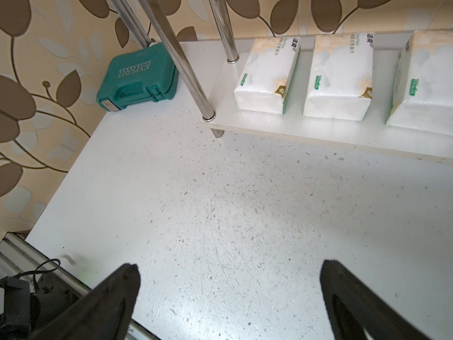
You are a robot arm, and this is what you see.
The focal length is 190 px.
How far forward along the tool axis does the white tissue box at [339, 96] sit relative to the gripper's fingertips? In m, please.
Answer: about 0.235 meters
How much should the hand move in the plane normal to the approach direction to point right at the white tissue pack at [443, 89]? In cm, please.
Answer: right 27.4 centimeters / up 6.3 centimeters
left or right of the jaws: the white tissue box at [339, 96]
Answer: right
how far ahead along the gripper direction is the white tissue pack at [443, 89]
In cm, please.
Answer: about 19.5 centimeters
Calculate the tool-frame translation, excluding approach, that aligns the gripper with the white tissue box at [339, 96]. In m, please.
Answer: right 0.167 meters / up 0.049 meters
